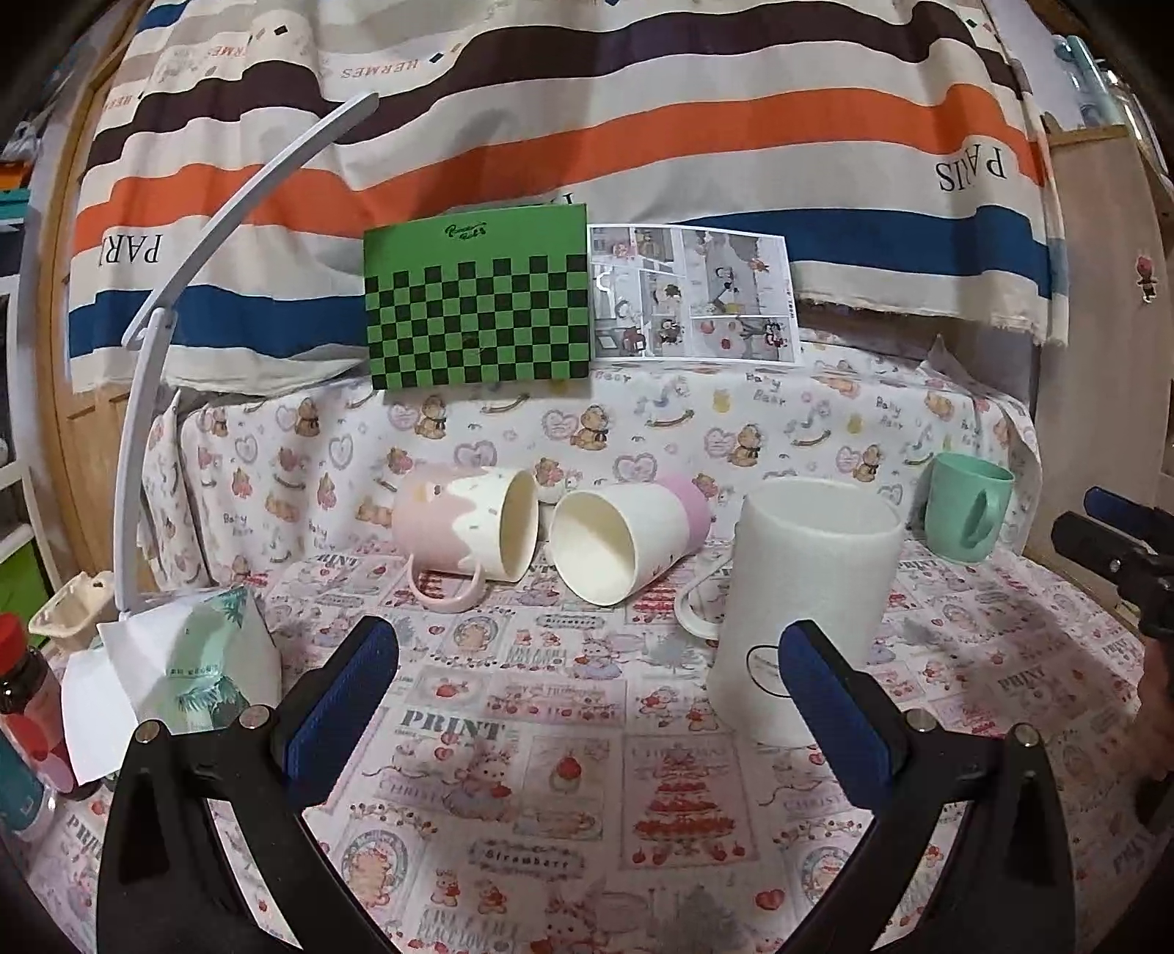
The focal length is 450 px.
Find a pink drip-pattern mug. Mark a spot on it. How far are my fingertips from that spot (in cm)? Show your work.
Where the fingertips would meet: pixel (583, 607), depth ~ 13.1 cm
Pink drip-pattern mug: pixel (467, 521), depth ~ 29.1 cm
Ahead = object depth - fingertip depth = 29.1 - 13.1 = 16.0 cm
Right of the fingertips ~ -7.7 cm
Down from the fingertips ~ -1.4 cm
Distance = sqrt(ahead**2 + right**2 + down**2) = sqrt(16.0**2 + (-7.7)**2 + (-1.4)**2) = 17.8 cm
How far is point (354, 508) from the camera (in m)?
0.37
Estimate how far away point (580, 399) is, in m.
0.35
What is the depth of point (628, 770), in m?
0.17
